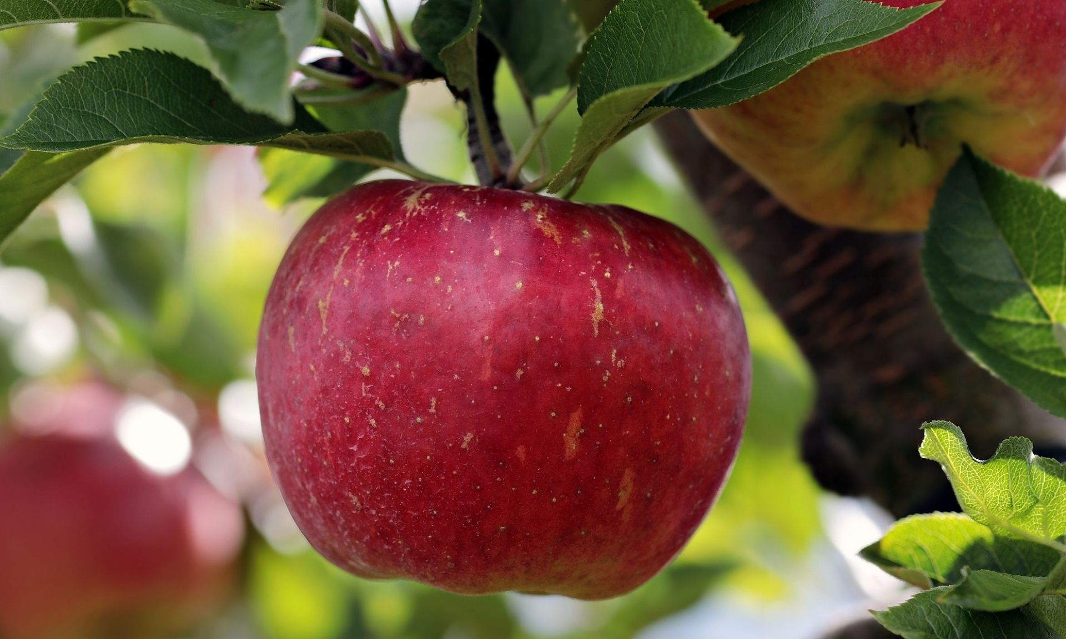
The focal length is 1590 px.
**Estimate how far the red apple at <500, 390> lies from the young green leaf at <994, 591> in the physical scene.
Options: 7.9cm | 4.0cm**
7.9cm

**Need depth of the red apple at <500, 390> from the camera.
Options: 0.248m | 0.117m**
0.248m

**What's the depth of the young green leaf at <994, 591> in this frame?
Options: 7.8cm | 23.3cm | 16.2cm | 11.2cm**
23.3cm

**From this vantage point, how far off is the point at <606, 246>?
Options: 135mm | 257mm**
257mm

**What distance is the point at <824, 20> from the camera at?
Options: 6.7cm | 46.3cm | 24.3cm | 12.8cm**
24.3cm

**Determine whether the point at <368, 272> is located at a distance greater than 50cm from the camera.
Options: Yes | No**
No

